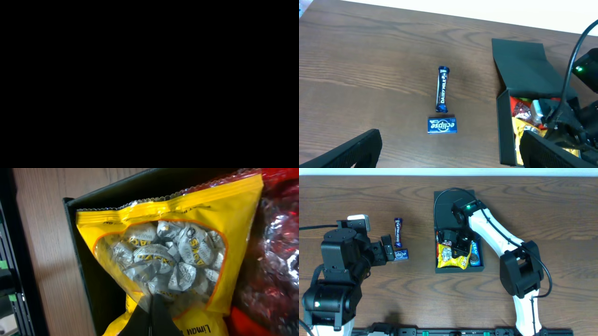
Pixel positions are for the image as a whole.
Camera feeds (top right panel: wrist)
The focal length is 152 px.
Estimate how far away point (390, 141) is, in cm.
39.6
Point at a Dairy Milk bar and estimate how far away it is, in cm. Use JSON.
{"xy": [443, 89], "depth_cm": 43.5}
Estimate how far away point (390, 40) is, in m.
0.532
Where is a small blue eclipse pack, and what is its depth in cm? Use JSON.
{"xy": [442, 125], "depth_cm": 40.1}
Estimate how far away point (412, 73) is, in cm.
48.3
